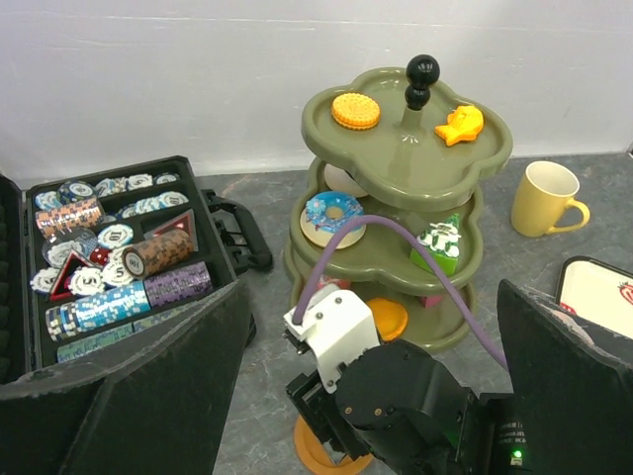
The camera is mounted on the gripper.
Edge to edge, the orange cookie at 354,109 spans 5 cm.
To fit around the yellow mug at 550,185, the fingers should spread 9 cm.
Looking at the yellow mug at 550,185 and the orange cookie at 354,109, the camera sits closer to the orange cookie.
